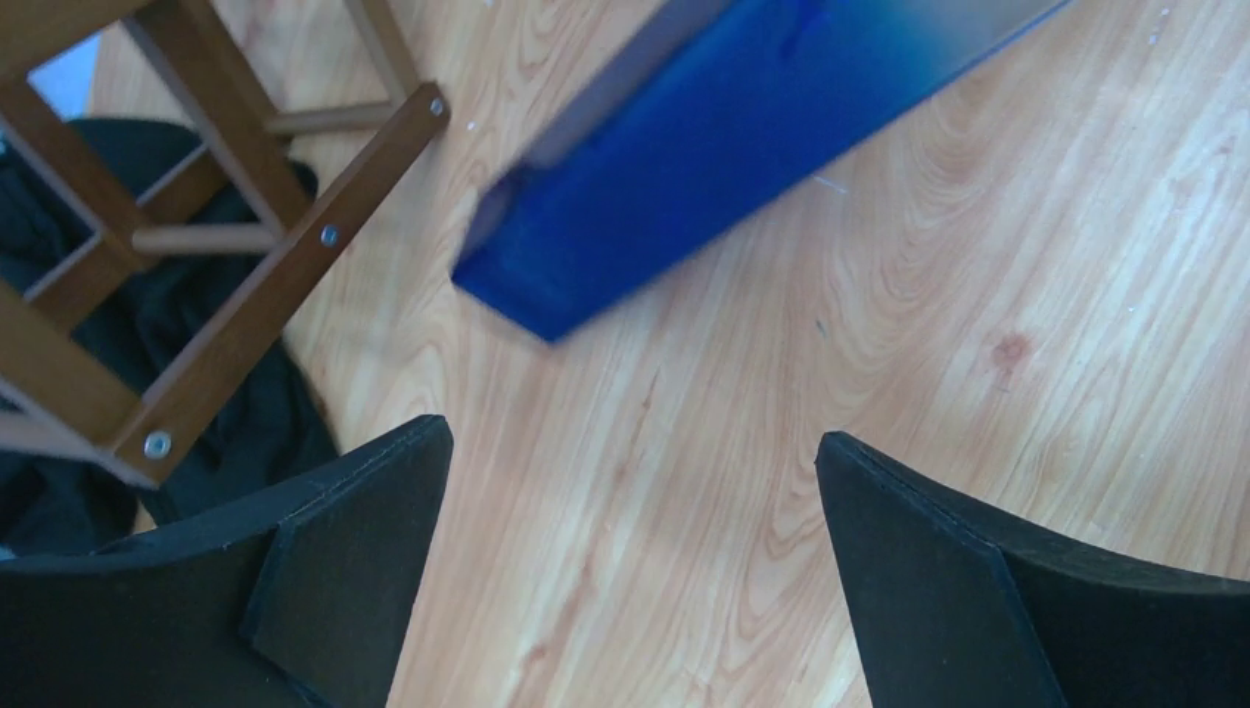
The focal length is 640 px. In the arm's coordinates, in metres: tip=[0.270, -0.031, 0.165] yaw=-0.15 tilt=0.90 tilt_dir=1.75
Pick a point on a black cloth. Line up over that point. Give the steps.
Black cloth: at (67, 508)
Spot straight below the gripper: (762, 393)
Gap right in the image ≈ -0.418 m
Gap up in the image ≈ -0.089 m
Image right, in the arm's axes = (cos(yaw), sin(yaw)) = (cos(-0.15), sin(-0.15)) = (0.989, -0.149)
Image up, in the arm's axes = (-sin(yaw), cos(yaw)) = (0.149, 0.989)
Move = gap right × image right + gap up × image up = -0.418 × (0.989, -0.149) + (-0.089) × (0.149, 0.989) = (-0.427, -0.026) m
Target = tip + move = (0.270, -0.031) + (-0.427, -0.026) = (-0.157, -0.057) m
Distance to move = √((-0.427)² + (-0.026)²) = 0.428 m
Lined up to begin with (within 0.02 m)? 0.428 ≥ 0.02, so no
